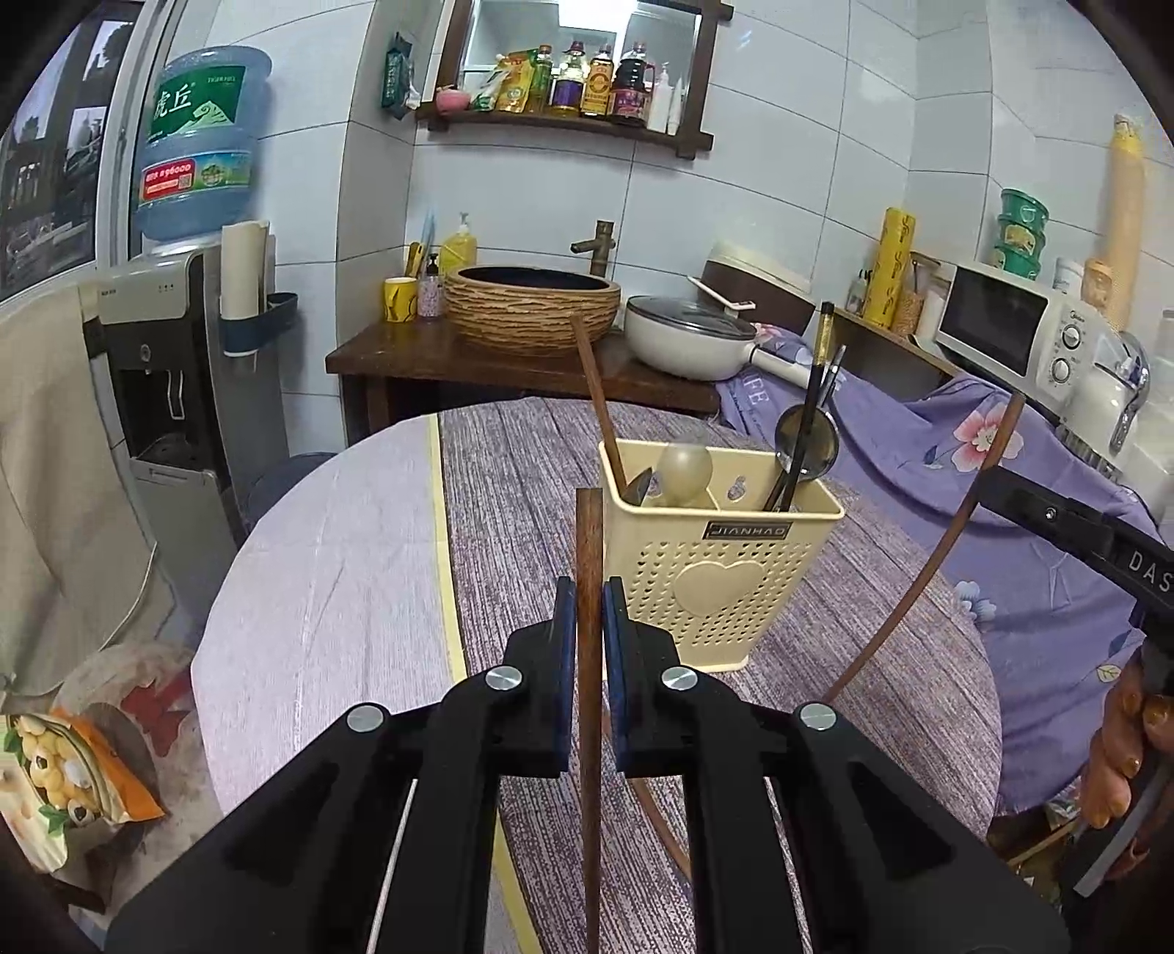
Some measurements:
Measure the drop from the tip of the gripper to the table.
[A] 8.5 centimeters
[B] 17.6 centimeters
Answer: B
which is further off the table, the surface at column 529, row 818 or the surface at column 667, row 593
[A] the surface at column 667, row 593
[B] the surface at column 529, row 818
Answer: A
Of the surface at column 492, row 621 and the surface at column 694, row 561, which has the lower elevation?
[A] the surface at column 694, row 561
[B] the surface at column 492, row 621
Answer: B
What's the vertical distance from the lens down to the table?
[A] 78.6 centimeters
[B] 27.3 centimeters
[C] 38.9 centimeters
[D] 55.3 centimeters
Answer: B
